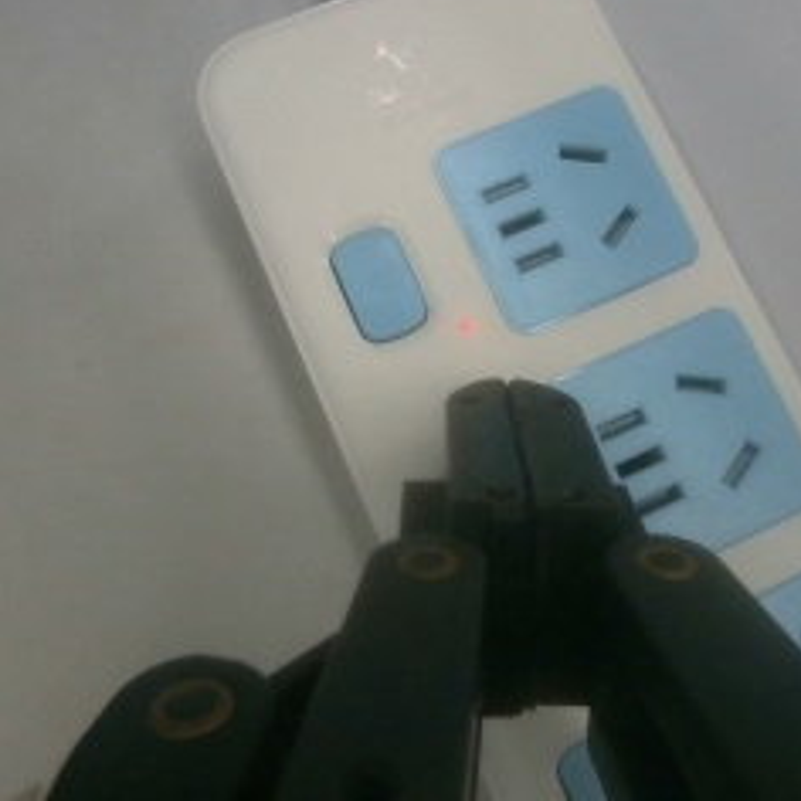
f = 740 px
From the camera's view, compared with the small red light, is the strip right or left?
left
Relative to the blue switch at x=378, y=290, where is the small red light at x=463, y=327 along the camera's left/right, up/down and forward/back axes? In cm, please. Use signs: + is right and up and forward.
+1.3, -0.6, -0.1
width of the blue switch less than 3 cm?
Yes
Compared with the strip, is the blue switch down or up in the picture?
down
